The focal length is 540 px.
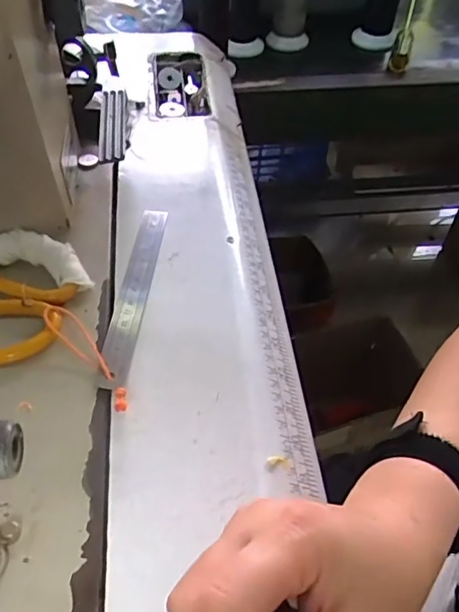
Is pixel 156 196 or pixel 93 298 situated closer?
pixel 93 298

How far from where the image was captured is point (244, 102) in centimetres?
74.8

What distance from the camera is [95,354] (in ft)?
1.10

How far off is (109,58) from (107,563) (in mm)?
449

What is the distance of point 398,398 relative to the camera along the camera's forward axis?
1.23 m

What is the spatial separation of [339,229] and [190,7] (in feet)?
3.36

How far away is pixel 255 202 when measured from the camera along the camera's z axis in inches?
19.16

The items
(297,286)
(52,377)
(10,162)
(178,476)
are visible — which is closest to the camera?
(178,476)

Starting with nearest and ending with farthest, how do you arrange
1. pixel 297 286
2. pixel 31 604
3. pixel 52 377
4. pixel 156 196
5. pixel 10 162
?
1. pixel 31 604
2. pixel 52 377
3. pixel 10 162
4. pixel 156 196
5. pixel 297 286

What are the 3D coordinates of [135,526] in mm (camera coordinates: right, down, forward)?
(-49, 114, 273)

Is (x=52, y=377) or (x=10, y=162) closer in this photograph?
(x=52, y=377)

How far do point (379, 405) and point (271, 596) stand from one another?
1110mm

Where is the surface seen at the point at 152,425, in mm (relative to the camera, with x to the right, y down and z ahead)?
(-45, 70, 312)

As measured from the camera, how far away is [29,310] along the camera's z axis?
0.36 metres

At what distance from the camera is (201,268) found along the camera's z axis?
402 mm

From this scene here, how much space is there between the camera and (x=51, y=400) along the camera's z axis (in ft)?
1.05

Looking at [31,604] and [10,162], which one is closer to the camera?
[31,604]

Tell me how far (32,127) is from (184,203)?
13.7cm

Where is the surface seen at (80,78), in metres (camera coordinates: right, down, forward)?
(-0.129, -0.198, 0.467)

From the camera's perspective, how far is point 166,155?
49.0 centimetres

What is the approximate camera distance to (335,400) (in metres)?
1.21

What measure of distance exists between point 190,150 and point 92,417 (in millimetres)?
283

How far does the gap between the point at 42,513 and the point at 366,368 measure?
0.98 m
